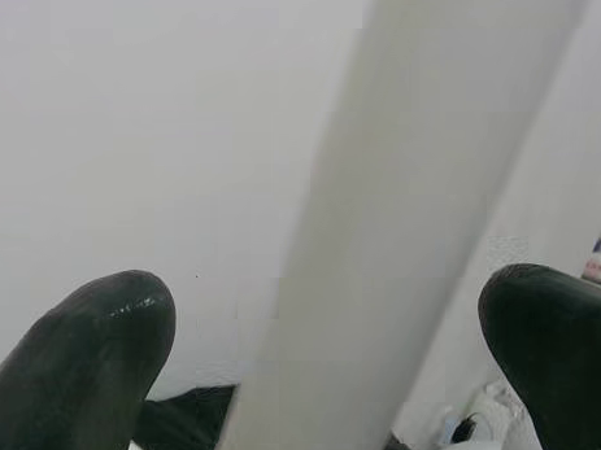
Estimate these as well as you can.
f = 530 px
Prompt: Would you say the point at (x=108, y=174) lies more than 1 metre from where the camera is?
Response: no

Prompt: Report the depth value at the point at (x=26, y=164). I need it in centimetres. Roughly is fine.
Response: 39 centimetres

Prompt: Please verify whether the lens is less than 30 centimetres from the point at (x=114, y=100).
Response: no

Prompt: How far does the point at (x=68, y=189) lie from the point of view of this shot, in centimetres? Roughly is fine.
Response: 42 centimetres

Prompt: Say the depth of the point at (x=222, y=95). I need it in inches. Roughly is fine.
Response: 20 inches

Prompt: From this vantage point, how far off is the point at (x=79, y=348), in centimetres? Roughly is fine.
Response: 7 centimetres

